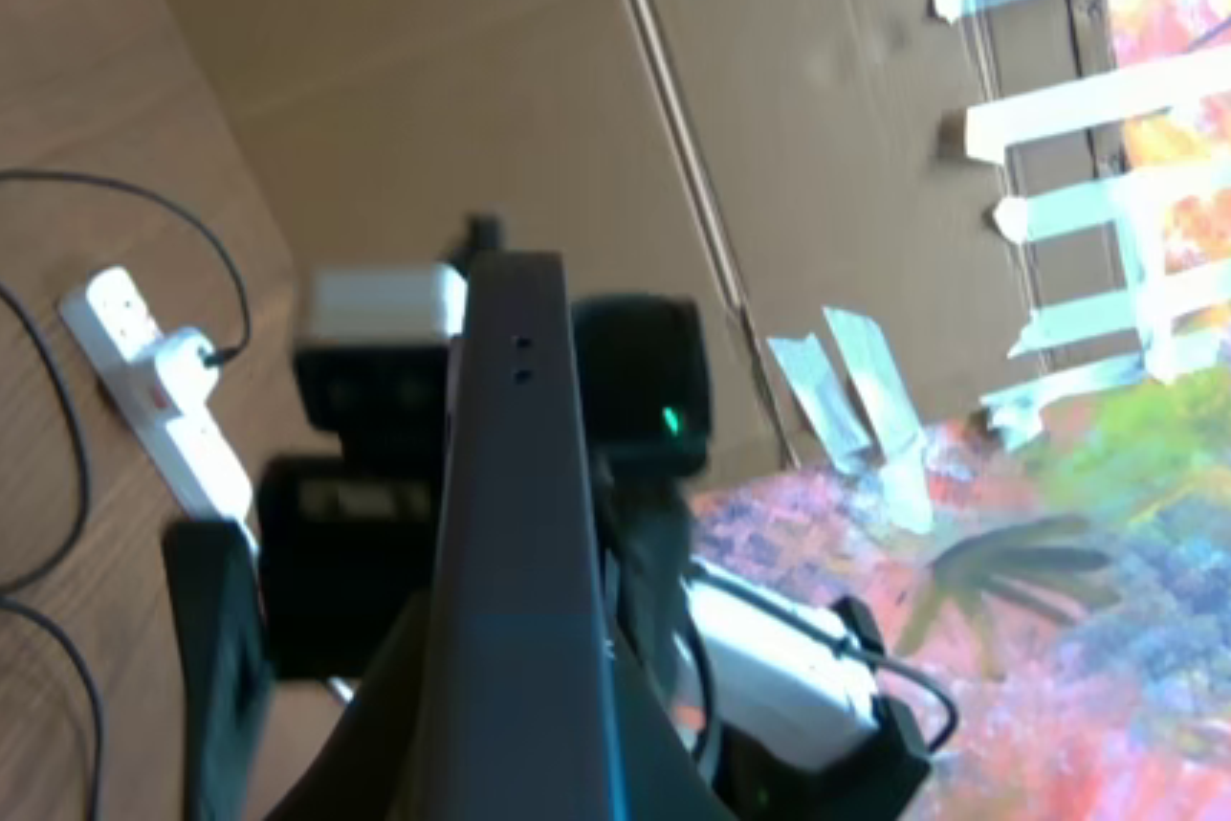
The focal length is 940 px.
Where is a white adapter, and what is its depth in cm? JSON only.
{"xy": [156, 371], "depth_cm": 61.7}
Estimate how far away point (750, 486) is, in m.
1.119
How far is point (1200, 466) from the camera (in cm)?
108.6
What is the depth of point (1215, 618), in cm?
117.2
